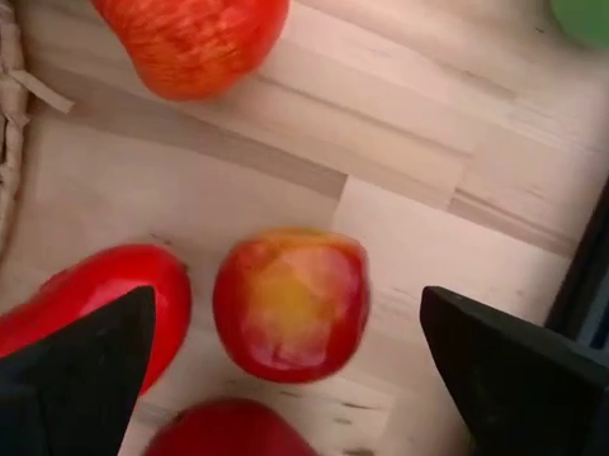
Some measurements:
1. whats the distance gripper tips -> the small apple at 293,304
Roughly 26 mm.
